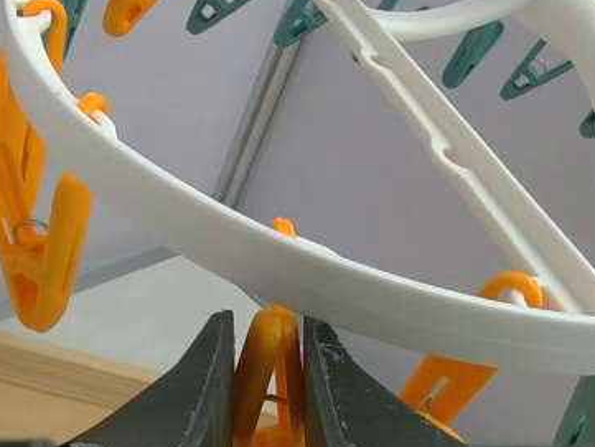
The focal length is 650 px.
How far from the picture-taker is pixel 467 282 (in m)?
0.71

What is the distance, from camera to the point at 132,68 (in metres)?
0.63

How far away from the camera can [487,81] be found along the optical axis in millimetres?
672

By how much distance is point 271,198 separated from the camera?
2.809 feet

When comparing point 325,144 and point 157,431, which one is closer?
point 157,431

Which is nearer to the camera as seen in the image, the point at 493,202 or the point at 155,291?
the point at 493,202

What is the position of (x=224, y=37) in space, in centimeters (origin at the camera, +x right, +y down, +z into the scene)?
(-8.0, -20.3, 71.5)

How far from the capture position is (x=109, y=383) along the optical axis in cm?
57.6

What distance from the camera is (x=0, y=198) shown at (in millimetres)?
185

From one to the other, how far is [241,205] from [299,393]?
2.500 ft

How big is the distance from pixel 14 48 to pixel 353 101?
621 millimetres

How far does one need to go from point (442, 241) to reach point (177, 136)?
322 mm

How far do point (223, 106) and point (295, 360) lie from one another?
2.231 ft

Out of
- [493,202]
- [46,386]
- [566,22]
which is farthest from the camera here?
[46,386]

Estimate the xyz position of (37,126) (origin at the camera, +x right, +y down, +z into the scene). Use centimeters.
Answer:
(-6.4, -2.4, 15.7)

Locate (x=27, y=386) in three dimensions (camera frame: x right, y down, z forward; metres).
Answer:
(-0.245, 0.148, 0.570)

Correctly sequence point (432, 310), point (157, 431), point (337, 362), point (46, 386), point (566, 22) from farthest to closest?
point (46, 386) > point (566, 22) > point (432, 310) > point (337, 362) > point (157, 431)

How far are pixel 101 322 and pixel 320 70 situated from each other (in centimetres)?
38.6

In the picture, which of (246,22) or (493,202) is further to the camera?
(246,22)

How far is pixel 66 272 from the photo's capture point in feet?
0.60

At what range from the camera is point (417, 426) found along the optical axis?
0.274ft

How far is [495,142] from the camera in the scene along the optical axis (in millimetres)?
673

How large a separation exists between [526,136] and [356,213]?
216 millimetres
